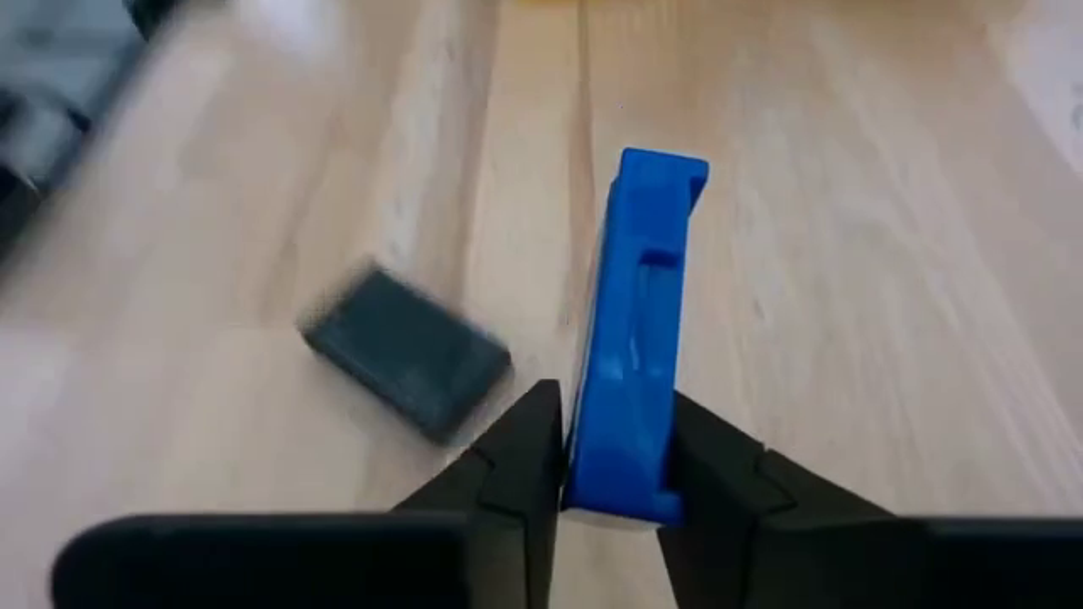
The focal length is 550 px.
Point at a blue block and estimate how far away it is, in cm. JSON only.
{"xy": [621, 428], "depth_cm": 7.7}
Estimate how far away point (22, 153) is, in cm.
22.6
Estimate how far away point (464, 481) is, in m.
0.07
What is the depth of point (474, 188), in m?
0.22
